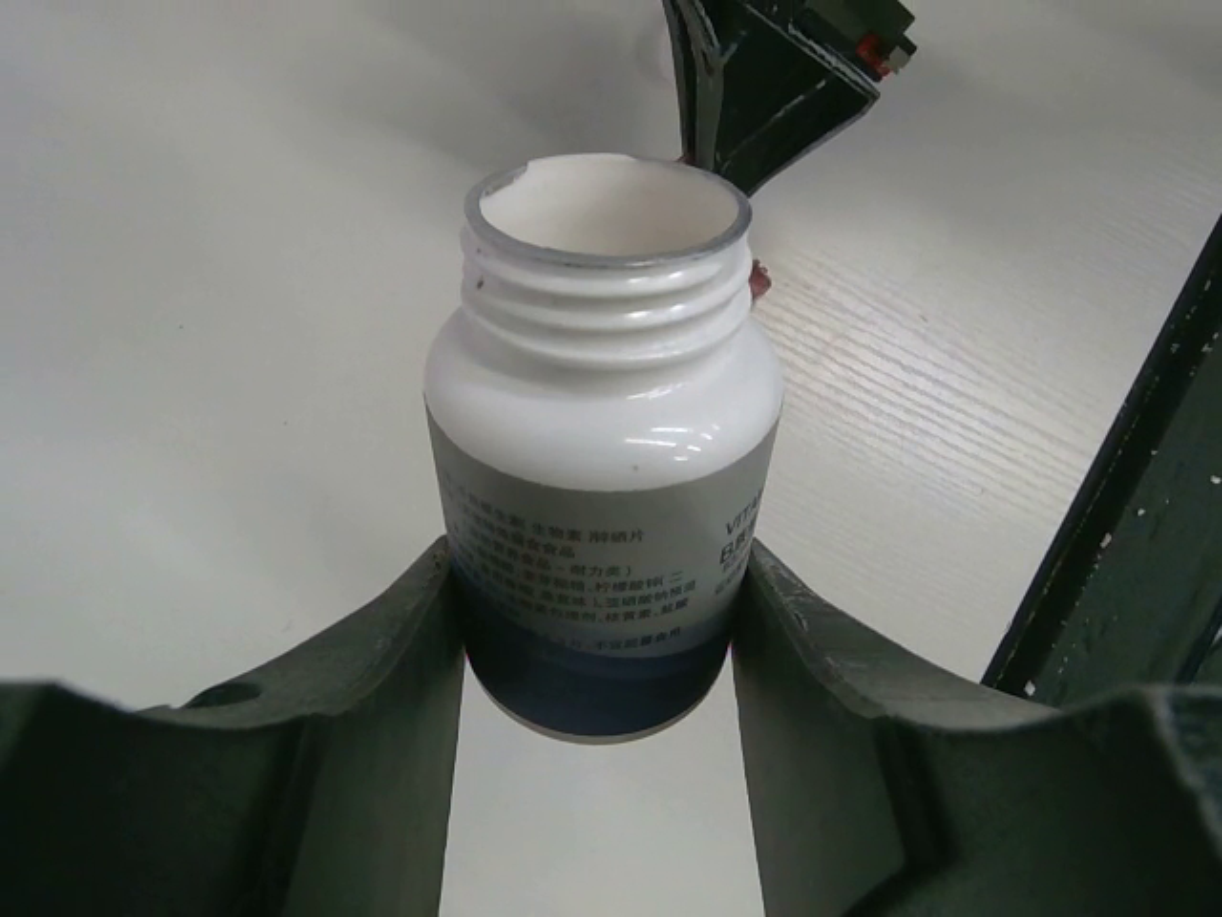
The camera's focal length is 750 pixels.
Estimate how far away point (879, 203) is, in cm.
35.5
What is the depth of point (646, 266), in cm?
8.3
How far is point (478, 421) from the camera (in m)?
0.093
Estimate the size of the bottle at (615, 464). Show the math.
True size ≈ 9.2 cm
Endpoints: (565, 157), (658, 727)
Size in pixels = √((658 - 565)² + (727 - 157)²) = 578 px
